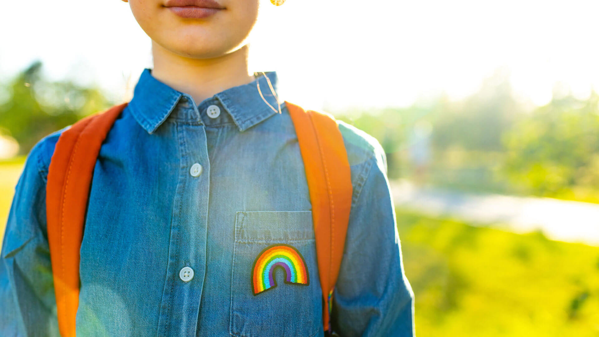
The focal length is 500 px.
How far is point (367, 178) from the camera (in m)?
0.459
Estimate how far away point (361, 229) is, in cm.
45.5
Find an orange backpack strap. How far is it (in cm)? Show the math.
Position in the image: (324, 192)
Edge pixels: (317, 111), (330, 331)
Size in the image = √((330 - 317)² + (331 - 111)²) = 220 px
Real size ≈ 19.6 cm
Depth = focal length × real size / size in the image = 500 × 19.6 / 220 = 44.5 cm
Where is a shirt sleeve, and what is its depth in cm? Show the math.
Position in the image: (372, 262)
Edge pixels: (372, 334), (378, 144)
Size in the image = √((378 - 372)² + (334 - 144)²) = 190 px
Real size ≈ 17.5 cm
Depth = focal length × real size / size in the image = 500 × 17.5 / 190 = 46.1 cm
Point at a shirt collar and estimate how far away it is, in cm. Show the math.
Position in the image: (231, 99)
Edge pixels: (129, 102), (282, 100)
Size in the image = √((282 - 129)² + (102 - 100)²) = 153 px
Real size ≈ 14.1 cm
Depth = focal length × real size / size in the image = 500 × 14.1 / 153 = 46.1 cm
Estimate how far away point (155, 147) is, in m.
0.445
